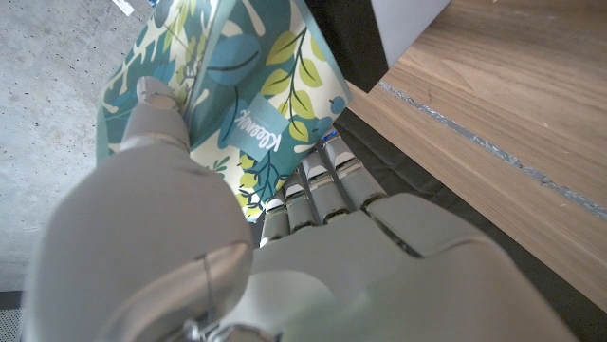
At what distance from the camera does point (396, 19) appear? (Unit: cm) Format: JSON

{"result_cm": 12.6}

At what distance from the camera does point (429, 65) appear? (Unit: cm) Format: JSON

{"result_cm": 22.0}

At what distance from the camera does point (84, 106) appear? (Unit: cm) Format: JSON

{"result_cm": 70.6}

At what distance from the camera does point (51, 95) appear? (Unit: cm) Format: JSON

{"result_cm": 65.3}

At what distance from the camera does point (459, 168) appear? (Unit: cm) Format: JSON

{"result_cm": 35.1}

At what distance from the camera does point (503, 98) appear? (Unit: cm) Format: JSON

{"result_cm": 17.8}

